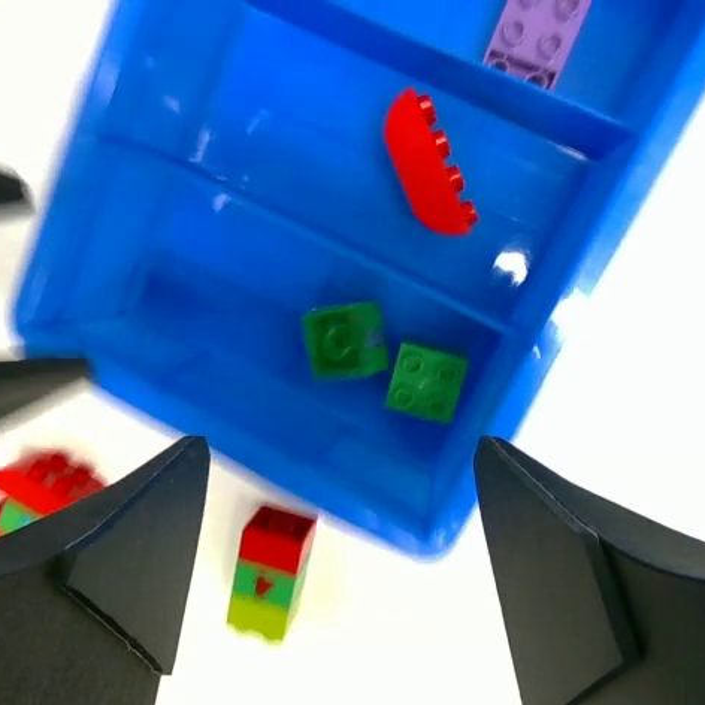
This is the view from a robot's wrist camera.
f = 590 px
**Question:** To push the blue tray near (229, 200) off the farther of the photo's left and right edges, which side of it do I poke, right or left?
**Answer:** Left.

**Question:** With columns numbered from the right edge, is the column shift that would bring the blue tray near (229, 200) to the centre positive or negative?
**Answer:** Negative.

